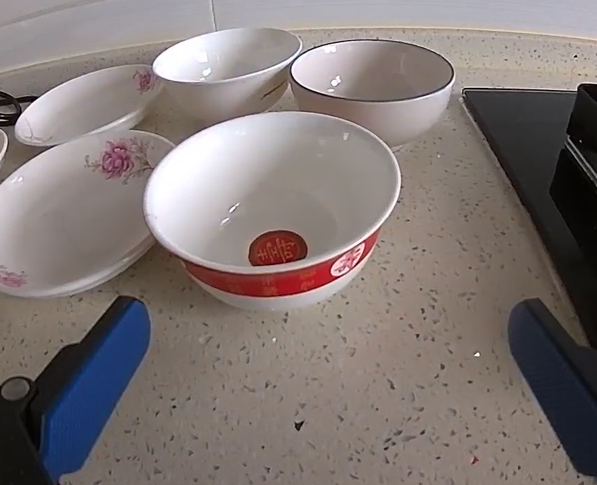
Q1. Out of the point at column 338, row 215 and the point at column 367, row 349, which one is the farther away?
Options: the point at column 367, row 349 | the point at column 338, row 215
A1. the point at column 338, row 215

Q2. Give the depth of the point at column 134, row 32 relative to the camera.
Options: 26.6 centimetres | 53.1 centimetres | 75.0 centimetres | 37.6 centimetres
A2. 37.6 centimetres

Q3. How much farther into the scene does the point at column 19, row 102 lie than the point at column 164, row 223?
Options: 33.0 centimetres | 22.9 centimetres | 16.0 centimetres
A3. 22.9 centimetres

Q4. does the point at column 447, row 373 exceed 30 centimetres in distance from the camera
Options: Yes | No
A4. No

Q5. What is the Euclidean distance between the point at column 367, row 349 and the point at column 264, row 185?
Options: 18.7 centimetres | 9.9 centimetres
A5. 9.9 centimetres

Q6. Under 40 centimetres from the camera, the point at column 264, row 185?
Options: No | Yes
A6. Yes

